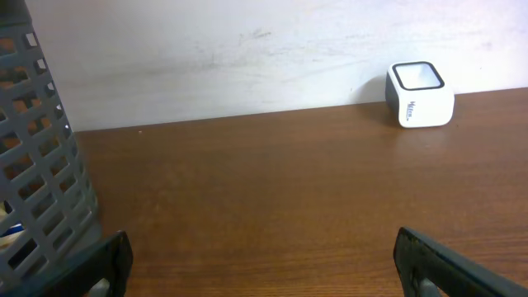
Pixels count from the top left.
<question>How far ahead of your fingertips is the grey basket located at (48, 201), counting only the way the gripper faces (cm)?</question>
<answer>Still 14.1 cm.</answer>
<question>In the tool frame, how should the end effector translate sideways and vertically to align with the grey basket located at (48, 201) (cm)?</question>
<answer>Move the gripper 21.5 cm to the left and 9.0 cm down.</answer>
